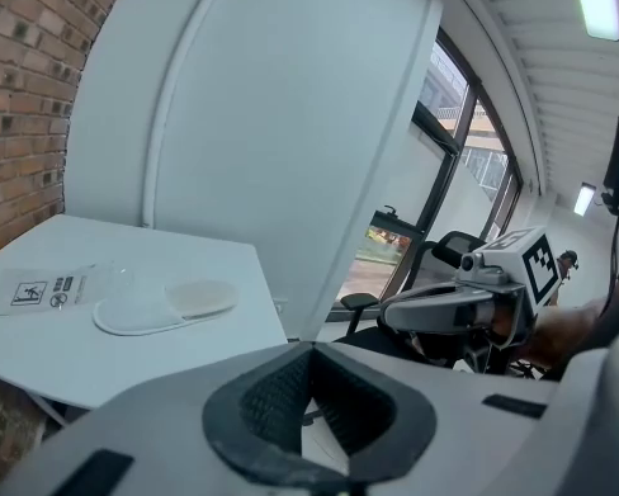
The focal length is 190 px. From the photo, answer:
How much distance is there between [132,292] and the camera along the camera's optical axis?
1.043 ft

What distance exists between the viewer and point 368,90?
731 millimetres

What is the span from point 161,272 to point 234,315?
231mm

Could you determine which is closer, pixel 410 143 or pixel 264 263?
pixel 264 263

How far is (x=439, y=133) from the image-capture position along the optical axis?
1283 mm

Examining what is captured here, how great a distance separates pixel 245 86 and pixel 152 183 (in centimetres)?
48.8

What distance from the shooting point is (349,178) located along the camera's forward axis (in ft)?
2.924

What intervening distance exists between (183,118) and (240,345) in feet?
2.469

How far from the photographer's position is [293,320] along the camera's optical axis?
1.145m

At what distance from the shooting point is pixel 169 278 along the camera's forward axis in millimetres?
411

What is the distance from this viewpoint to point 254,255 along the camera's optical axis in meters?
0.689

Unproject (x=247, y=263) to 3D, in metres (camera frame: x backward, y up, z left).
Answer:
(-0.626, -0.051, 0.206)

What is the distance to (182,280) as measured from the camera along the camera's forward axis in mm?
421

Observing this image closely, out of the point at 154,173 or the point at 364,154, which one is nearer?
the point at 154,173

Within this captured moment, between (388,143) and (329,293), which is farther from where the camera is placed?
(329,293)

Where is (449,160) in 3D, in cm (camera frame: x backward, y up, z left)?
(-150.5, 84.3, -132.9)

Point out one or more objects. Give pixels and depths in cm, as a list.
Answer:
- slipper (162, 305): 32.4 cm

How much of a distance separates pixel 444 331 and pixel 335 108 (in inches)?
35.17
